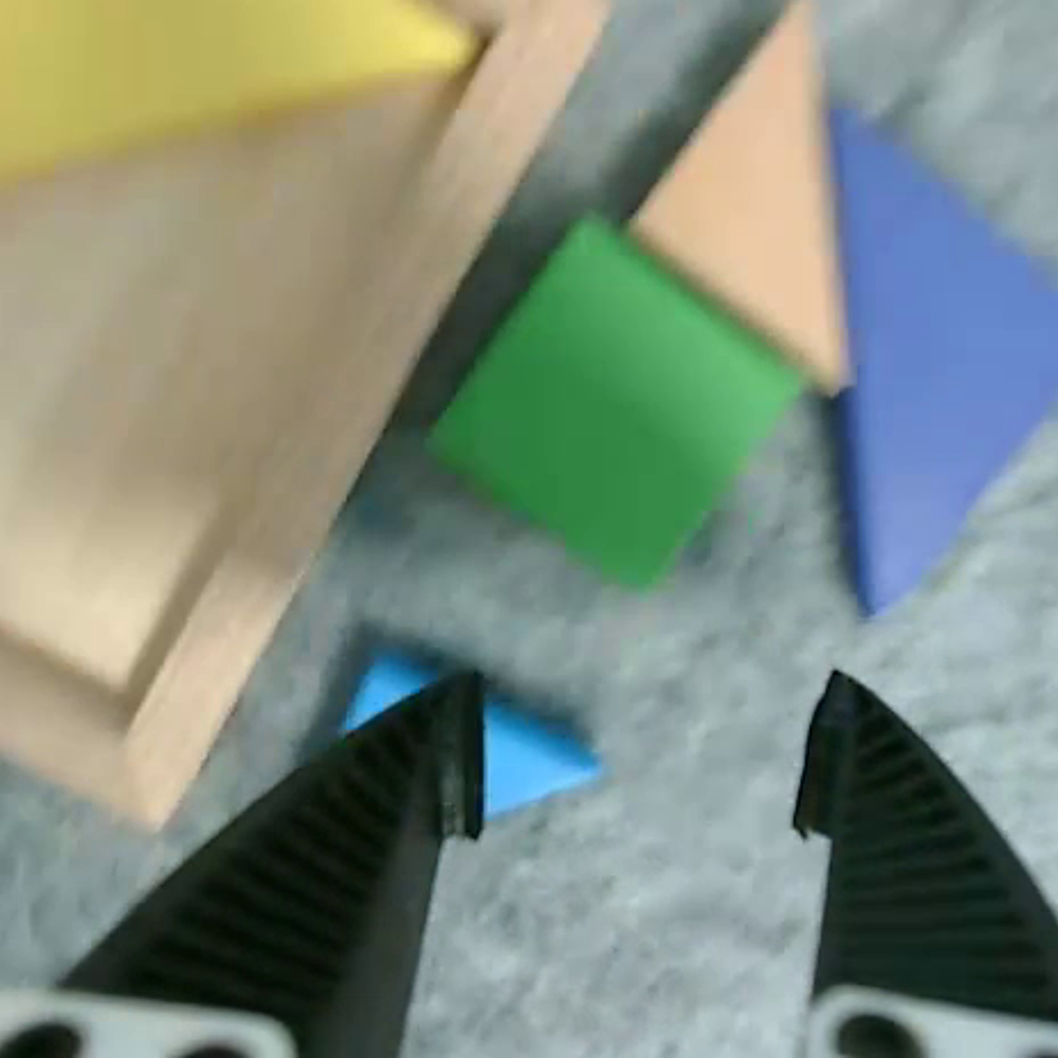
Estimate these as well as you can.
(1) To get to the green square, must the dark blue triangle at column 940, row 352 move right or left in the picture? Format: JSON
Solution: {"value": "left"}
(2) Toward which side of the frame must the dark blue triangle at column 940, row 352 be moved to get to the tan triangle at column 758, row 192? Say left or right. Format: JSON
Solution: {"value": "left"}
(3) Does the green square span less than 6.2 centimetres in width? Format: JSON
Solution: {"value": true}
